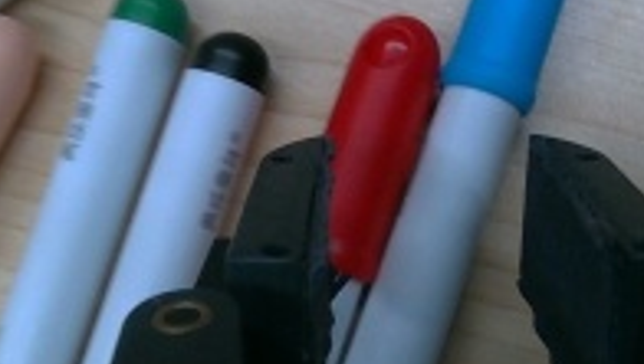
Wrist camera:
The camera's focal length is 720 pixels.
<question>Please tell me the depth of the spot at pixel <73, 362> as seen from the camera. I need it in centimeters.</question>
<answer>Approx. 13.0 centimeters.</answer>
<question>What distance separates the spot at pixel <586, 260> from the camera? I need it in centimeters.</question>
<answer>Approx. 7.6 centimeters.</answer>
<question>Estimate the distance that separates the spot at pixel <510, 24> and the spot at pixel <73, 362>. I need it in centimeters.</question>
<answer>Approx. 9.7 centimeters.</answer>
